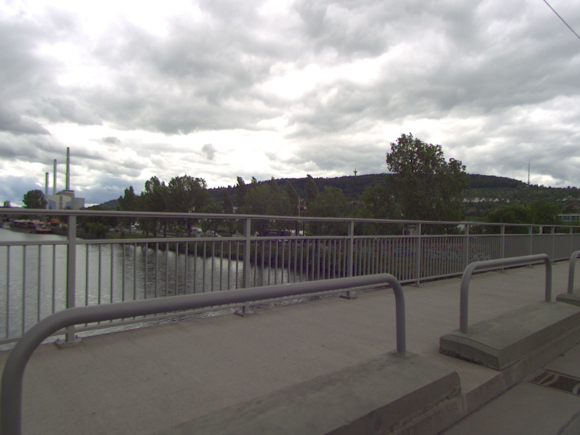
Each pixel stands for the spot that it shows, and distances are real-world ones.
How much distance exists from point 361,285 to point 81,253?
4.76m

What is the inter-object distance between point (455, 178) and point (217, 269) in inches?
3194

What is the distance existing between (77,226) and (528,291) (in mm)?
7991

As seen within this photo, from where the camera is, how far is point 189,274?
4963 mm

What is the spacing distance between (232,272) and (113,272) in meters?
1.58

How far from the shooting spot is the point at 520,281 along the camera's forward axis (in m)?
9.59

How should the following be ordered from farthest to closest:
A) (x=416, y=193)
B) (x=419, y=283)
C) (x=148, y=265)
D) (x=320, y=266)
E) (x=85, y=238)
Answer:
(x=416, y=193)
(x=419, y=283)
(x=320, y=266)
(x=148, y=265)
(x=85, y=238)

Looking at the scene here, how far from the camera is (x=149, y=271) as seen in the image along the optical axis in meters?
4.68

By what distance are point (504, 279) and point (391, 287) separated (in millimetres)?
3405

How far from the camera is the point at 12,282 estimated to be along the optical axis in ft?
12.1

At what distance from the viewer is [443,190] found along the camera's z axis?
8143 centimetres

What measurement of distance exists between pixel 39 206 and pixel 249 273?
2.69m

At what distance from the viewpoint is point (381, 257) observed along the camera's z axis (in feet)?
25.5

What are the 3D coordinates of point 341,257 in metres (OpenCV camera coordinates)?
(0.85, 0.64, 7.00)

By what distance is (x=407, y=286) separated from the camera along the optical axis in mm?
8305

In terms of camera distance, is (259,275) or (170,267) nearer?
(170,267)

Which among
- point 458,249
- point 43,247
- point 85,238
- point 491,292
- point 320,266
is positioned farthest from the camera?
point 458,249

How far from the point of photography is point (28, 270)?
379 centimetres

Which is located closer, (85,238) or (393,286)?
(85,238)

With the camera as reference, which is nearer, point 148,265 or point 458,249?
point 148,265

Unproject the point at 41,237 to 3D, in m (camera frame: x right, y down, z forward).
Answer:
(-2.40, 0.19, 3.88)

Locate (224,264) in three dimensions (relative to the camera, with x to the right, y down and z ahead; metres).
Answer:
(-0.85, 0.59, 5.35)

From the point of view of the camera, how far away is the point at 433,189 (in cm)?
8098
